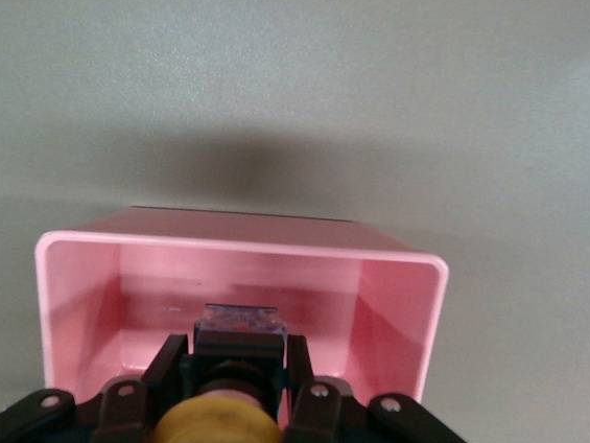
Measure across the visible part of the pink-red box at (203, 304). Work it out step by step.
Real size ≈ 14.2 cm
Edges: (39, 304), (439, 306)
Size in pixels = √((439 - 39)² + (306 - 304)²) = 400 px
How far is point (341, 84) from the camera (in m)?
0.194
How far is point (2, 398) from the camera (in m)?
0.223
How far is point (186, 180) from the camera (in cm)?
20.0
